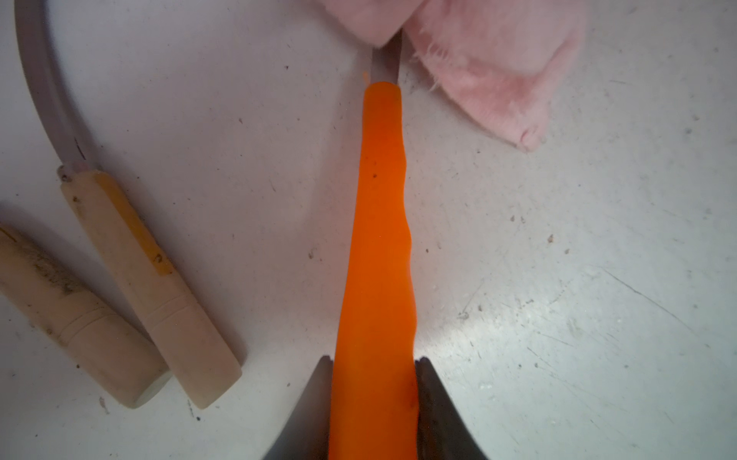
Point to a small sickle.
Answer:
(380, 224)

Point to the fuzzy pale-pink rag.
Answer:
[491,60]

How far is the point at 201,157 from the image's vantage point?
0.14 metres

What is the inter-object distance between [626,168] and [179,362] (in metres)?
0.23

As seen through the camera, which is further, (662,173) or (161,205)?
(161,205)

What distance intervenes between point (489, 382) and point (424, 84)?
143 mm

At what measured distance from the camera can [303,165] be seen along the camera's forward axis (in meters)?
0.13

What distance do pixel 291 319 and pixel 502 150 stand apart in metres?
0.14

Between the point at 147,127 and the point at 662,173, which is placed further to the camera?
the point at 147,127

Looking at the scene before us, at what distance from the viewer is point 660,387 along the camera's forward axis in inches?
4.85

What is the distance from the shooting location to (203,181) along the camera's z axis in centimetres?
14.0

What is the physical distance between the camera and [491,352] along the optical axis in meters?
0.13

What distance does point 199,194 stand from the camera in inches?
5.52

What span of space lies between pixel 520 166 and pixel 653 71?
0.07m

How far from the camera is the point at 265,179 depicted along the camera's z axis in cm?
13.6

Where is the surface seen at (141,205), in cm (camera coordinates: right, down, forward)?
(-12.8, -1.1, 14.4)

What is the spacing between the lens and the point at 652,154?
11.8 centimetres

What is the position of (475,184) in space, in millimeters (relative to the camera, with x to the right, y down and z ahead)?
(51, -19, 126)
